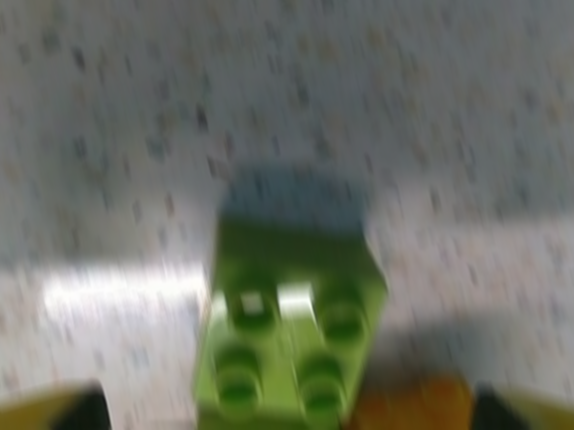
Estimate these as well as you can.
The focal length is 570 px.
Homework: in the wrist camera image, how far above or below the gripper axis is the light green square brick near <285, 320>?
Up by 0.3 inches.
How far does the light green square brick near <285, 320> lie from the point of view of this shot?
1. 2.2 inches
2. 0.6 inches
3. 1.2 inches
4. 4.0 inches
4.
